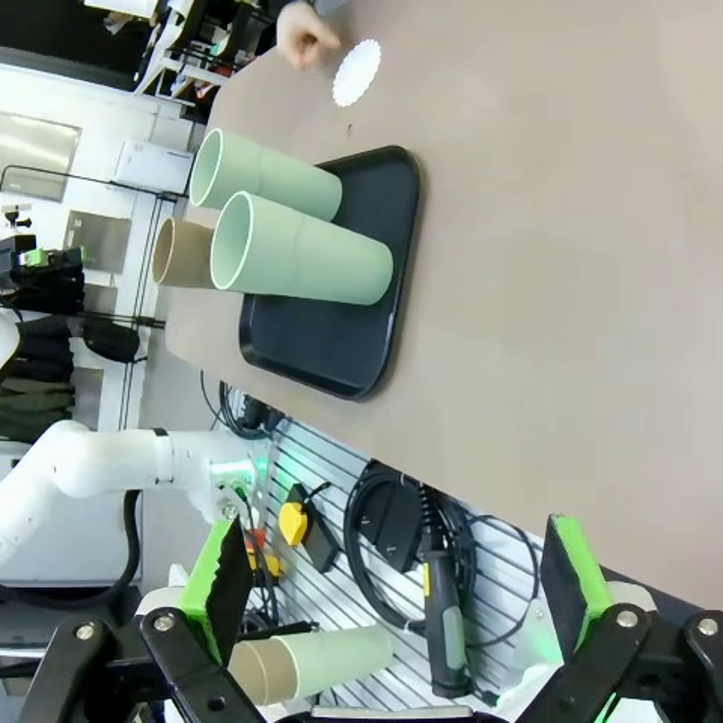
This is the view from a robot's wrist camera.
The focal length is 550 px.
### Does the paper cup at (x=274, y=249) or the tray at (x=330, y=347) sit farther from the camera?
the tray

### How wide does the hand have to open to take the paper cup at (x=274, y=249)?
2.9 inches

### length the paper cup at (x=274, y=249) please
6.7 inches

